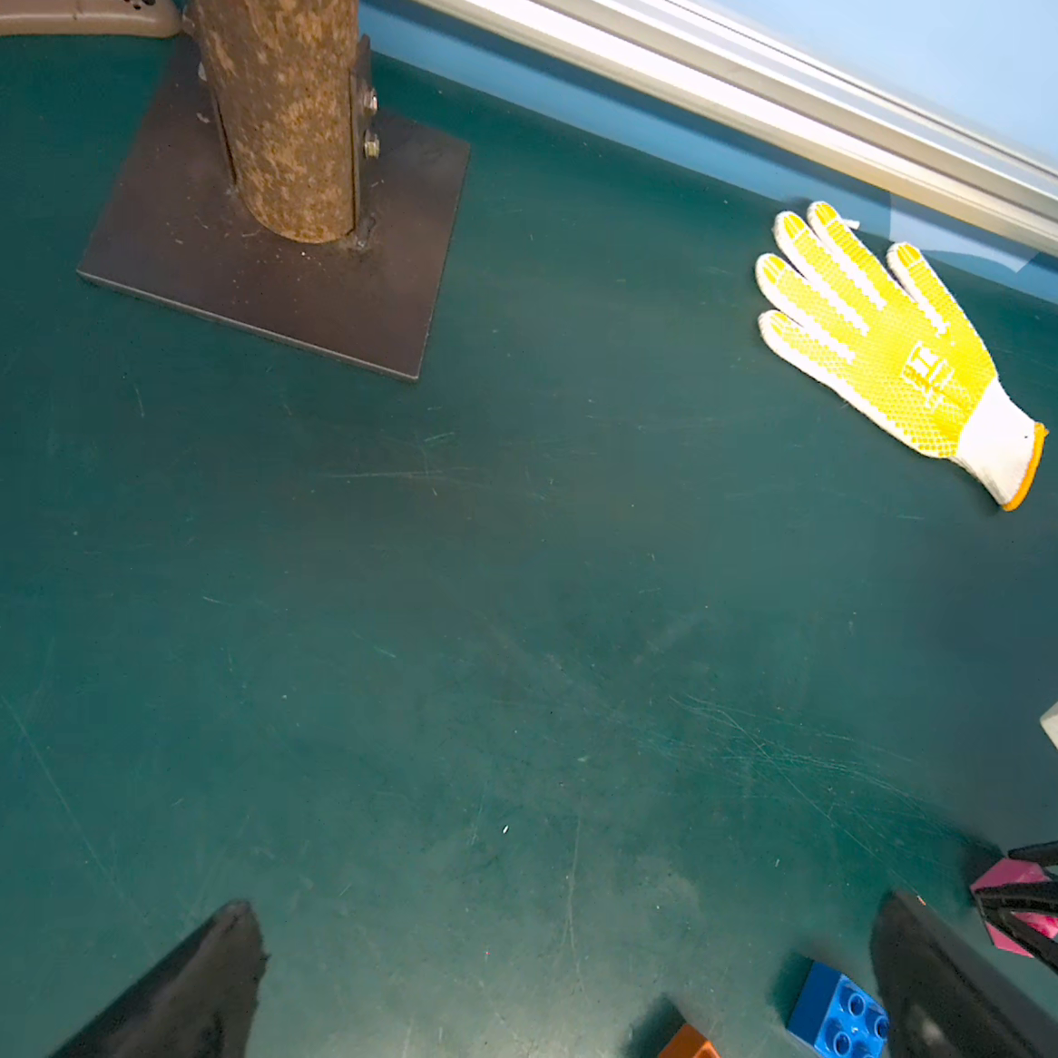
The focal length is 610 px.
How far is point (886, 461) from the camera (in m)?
0.379
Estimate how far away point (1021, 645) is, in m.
0.376
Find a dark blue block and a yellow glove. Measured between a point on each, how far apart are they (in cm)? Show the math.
Dark blue block: pixel (840, 1022), depth ~ 26.4 cm
Yellow glove: pixel (876, 337), depth ~ 38.8 cm
Gap in the image plane ~ 32.6 cm
Depth gap = 38.8 - 26.4 = 12.4 cm
Straight-line distance = sqrt(gap in the image plane**2 + depth gap**2) = sqrt(32.6**2 + 12.4**2) = 34.9 cm
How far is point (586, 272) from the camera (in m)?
0.345
